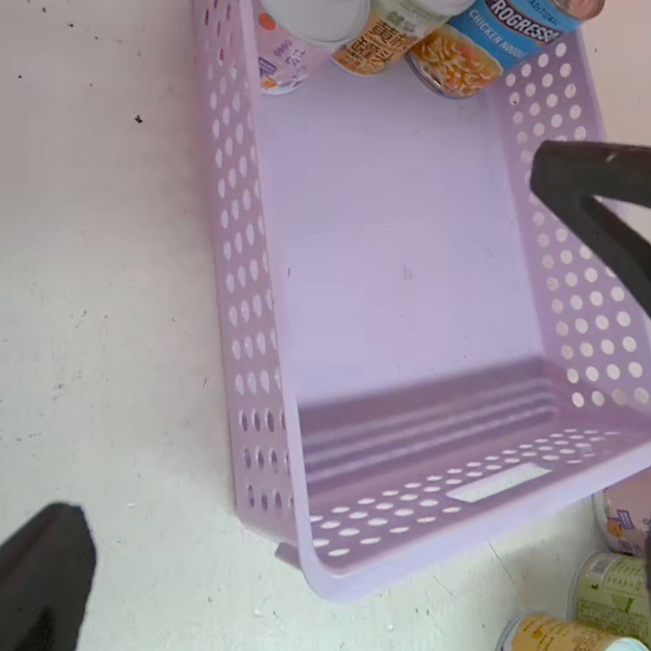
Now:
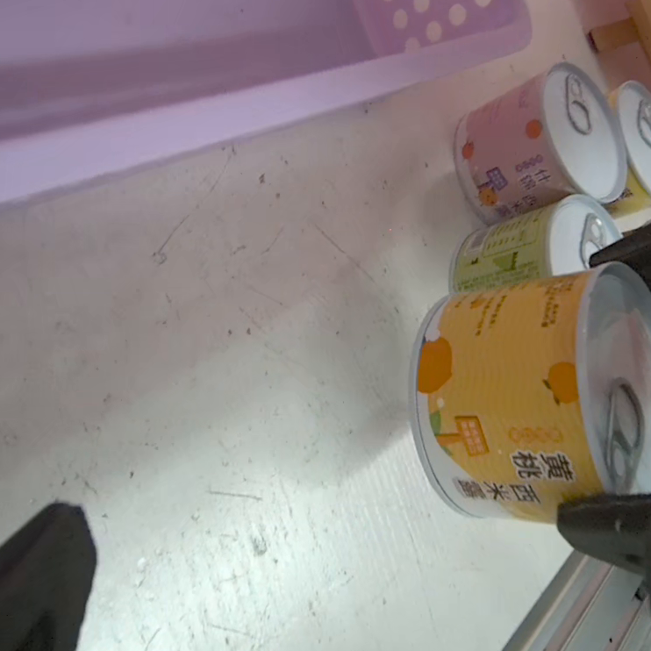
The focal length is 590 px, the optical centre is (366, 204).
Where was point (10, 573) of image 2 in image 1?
on the gripper
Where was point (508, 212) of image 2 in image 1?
[630, 551]
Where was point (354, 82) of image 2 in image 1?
[553, 501]
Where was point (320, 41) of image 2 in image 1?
[511, 381]
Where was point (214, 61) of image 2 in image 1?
[443, 398]
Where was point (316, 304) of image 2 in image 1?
[476, 600]
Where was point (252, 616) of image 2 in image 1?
out of view
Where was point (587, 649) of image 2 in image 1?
out of view
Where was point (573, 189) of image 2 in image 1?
out of view
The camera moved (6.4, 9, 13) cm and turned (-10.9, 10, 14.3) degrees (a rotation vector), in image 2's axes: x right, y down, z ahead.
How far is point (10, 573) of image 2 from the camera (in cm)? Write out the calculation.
In image 1: it moves with the camera, so can't triangulate
Estimated depth ≈ 8.0 cm
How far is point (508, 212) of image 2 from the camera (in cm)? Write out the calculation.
In image 1: (630, 551)
Lens distortion: small, but non-square pixels can throw off triangulation
Estimated depth ≈ 32.2 cm
